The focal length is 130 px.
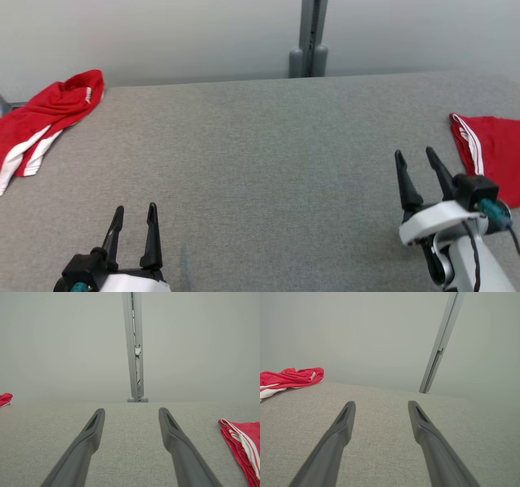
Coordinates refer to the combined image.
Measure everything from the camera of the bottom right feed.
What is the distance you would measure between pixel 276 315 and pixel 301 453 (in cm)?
68.0

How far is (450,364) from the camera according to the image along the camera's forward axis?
2.493ft

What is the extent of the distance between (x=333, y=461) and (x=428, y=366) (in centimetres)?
74.7

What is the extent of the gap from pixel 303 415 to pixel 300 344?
0.53 meters

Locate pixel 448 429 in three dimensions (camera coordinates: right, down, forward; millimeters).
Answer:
(134, 93, 303)

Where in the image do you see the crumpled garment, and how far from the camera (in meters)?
[265, 385], 0.318 meters

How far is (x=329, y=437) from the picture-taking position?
0.224 feet

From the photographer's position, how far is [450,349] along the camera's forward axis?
72.5 centimetres

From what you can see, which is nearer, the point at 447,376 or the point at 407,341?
the point at 407,341

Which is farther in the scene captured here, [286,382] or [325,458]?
[286,382]

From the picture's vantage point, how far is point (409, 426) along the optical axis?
28.8 centimetres

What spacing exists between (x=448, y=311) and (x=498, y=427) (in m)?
0.55

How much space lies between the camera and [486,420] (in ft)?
1.25

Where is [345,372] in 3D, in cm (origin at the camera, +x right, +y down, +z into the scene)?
(-24.1, -9.1, 71.8)

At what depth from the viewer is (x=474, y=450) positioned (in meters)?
0.26

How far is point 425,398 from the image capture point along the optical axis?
0.45 meters

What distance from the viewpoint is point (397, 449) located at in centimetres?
23.0

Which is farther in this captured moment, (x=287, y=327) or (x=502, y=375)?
(x=502, y=375)
